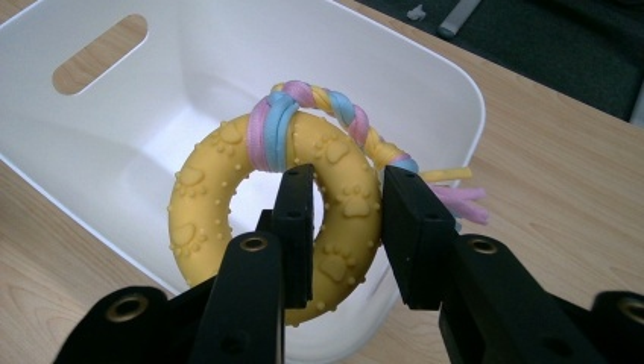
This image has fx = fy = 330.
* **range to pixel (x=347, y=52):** 23.8 cm
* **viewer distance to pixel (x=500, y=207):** 31.4 cm
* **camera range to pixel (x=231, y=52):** 31.0 cm
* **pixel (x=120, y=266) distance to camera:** 27.9 cm
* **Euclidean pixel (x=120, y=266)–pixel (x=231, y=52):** 21.5 cm
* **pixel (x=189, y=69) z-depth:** 31.9 cm
